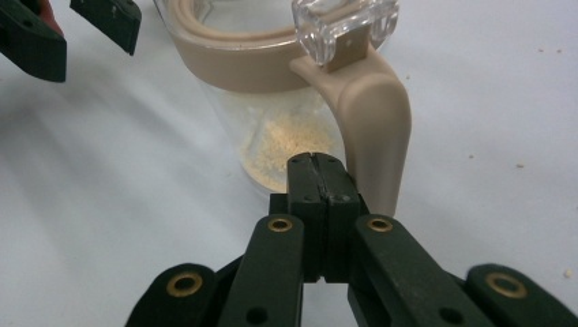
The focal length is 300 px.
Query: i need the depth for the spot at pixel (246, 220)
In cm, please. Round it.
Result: Approximately 15 centimetres.
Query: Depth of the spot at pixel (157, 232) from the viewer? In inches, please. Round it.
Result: Approximately 6 inches.
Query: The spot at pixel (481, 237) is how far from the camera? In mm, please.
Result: Approximately 128 millimetres.
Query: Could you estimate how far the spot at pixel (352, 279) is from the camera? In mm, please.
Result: Approximately 75 millimetres.
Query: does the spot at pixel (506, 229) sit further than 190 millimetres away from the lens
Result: No.
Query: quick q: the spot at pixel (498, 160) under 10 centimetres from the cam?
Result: No.
